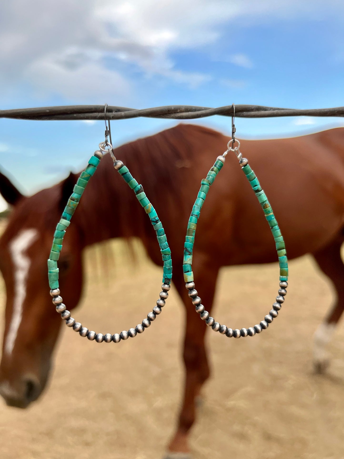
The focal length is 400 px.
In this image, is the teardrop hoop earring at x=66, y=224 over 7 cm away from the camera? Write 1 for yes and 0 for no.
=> 1
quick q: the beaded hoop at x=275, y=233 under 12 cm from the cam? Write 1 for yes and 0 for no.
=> 0
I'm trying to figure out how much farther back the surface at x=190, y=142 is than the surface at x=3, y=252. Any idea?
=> ~3.9 cm
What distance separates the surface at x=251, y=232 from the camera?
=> ~21.6 cm
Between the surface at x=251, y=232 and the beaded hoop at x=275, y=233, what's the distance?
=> ~6.1 cm
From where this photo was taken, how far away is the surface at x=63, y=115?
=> ~15.5 cm
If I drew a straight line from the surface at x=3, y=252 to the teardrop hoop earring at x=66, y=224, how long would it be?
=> ~4.7 cm
